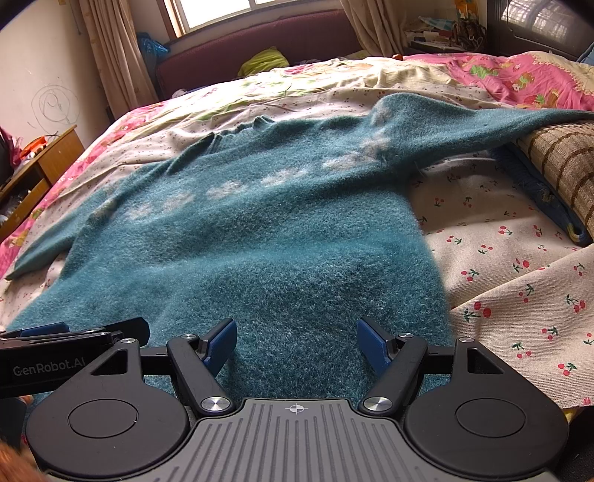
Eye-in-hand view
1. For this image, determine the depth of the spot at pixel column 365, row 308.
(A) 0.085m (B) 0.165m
B
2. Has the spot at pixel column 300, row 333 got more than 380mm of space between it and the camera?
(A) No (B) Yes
A
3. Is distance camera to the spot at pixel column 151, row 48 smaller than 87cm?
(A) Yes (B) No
B
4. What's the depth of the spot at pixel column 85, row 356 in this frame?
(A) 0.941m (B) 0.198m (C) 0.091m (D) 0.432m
C
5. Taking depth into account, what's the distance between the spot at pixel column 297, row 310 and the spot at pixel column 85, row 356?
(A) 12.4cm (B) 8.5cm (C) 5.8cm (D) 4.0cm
A
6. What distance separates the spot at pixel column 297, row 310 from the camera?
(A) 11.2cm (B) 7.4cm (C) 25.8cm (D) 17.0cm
D
